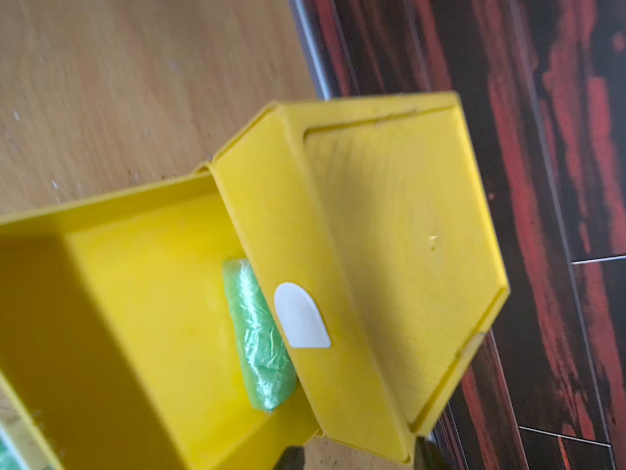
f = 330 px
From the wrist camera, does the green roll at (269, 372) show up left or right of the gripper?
Measured against the claw, the green roll at (269, 372) lies left.
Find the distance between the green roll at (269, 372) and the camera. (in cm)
The camera is separated from the green roll at (269, 372) by 25.0 cm.
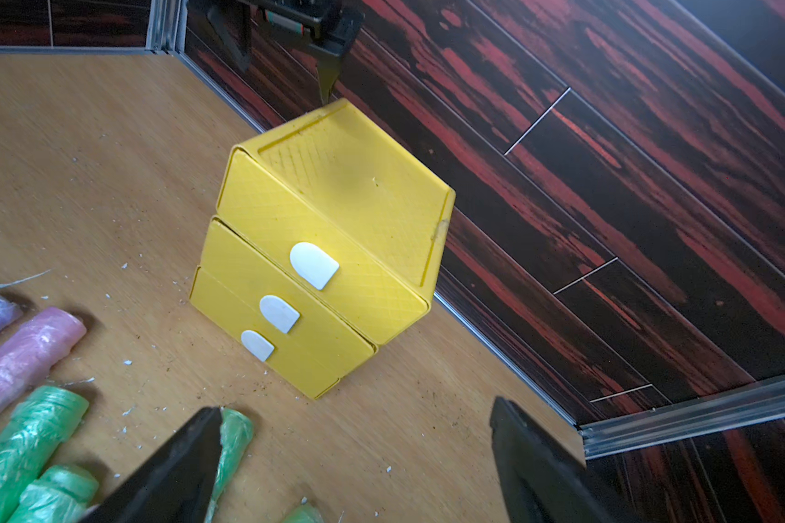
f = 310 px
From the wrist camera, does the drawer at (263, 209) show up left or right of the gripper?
Measured against the claw, the drawer at (263, 209) lies left.
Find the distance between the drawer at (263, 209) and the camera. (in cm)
The camera is separated from the drawer at (263, 209) by 25.1 cm.
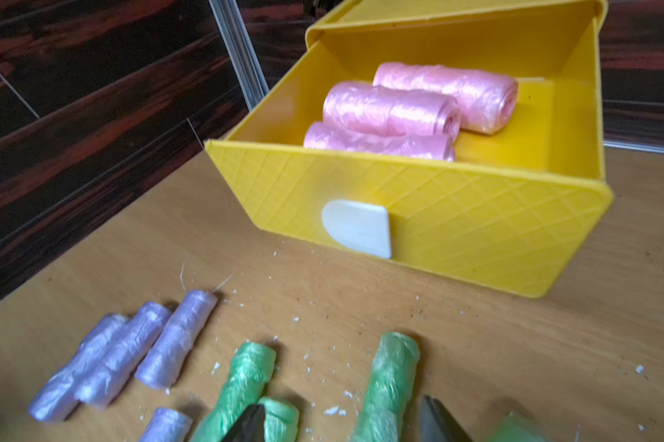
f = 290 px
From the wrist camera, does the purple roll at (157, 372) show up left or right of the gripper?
Measured against the claw, the purple roll at (157, 372) lies left.
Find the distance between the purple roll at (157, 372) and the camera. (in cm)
The camera is separated from the purple roll at (157, 372) by 28.9 cm.
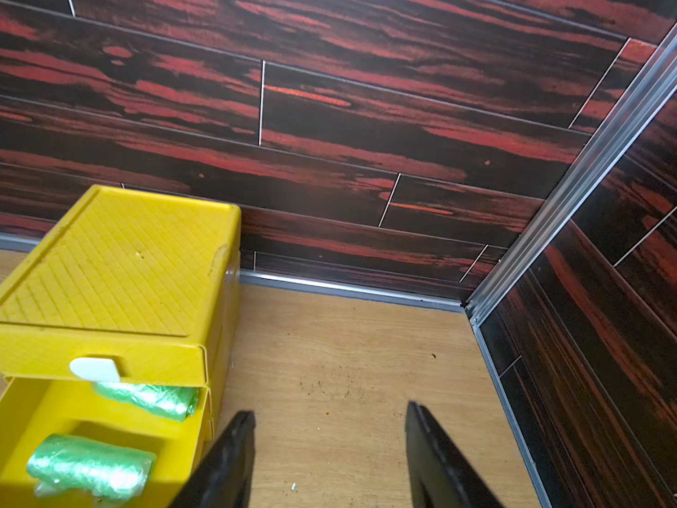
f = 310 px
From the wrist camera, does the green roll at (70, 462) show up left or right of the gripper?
Measured against the claw, the green roll at (70, 462) lies left.
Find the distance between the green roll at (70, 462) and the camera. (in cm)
The camera is separated from the green roll at (70, 462) by 28.9 cm.
